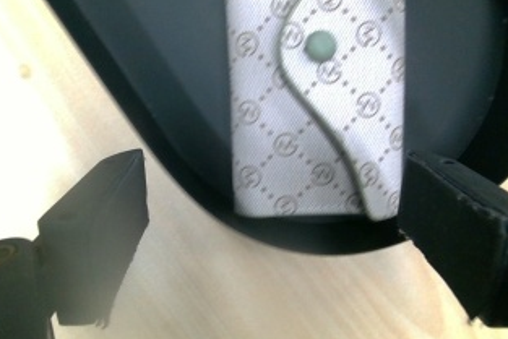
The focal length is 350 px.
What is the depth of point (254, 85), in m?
0.127
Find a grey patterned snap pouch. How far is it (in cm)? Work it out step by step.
Location: (317, 4)
Edge pixels: (231, 87), (403, 87)
Span in pixels = 403 − 231 = 172 px
True span ≈ 6.1 cm
Distance from the camera = focal length × true span ÷ span in pixels = 350 × 6.1 ÷ 172 = 12.4 cm
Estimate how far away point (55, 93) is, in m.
0.150
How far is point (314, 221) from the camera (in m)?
0.142
